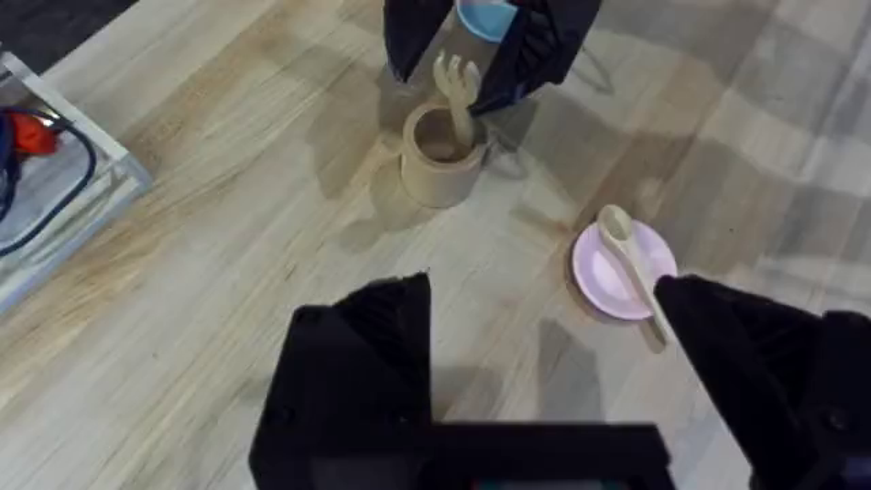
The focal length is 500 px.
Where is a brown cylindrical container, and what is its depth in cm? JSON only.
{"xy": [437, 185], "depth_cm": 35.0}
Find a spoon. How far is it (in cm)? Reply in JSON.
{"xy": [615, 222], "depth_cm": 37.4}
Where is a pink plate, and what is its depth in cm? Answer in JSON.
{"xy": [600, 276], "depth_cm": 37.2}
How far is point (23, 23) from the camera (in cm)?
124.5
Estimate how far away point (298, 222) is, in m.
0.369
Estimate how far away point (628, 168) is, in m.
0.411
